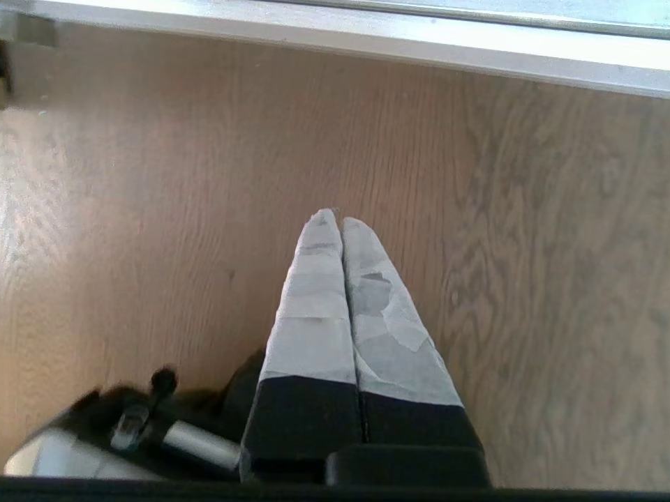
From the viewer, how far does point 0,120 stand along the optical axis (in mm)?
637

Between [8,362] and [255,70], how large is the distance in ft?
2.39

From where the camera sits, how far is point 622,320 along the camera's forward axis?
45.0 centimetres

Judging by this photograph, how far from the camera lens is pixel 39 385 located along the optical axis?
0.77 m

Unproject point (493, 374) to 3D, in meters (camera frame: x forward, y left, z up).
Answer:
(0.503, -0.171, -0.135)

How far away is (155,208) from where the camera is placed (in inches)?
23.21

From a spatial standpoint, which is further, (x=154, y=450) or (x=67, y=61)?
(x=67, y=61)

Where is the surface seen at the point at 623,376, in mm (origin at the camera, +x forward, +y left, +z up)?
(463, -283, -124)

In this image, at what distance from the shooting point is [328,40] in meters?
0.41

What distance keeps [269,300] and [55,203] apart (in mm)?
376

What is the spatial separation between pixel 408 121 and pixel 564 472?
0.41 metres

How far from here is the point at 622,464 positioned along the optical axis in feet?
1.59

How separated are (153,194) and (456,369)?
43.8 centimetres

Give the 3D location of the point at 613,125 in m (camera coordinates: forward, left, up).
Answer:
(0.412, -0.243, 0.110)

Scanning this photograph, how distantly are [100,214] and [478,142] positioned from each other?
0.51m

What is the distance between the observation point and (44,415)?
78.6cm

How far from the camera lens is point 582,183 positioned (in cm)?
43.1

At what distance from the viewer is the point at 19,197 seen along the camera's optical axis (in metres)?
0.67

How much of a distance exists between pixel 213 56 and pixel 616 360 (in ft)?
1.76
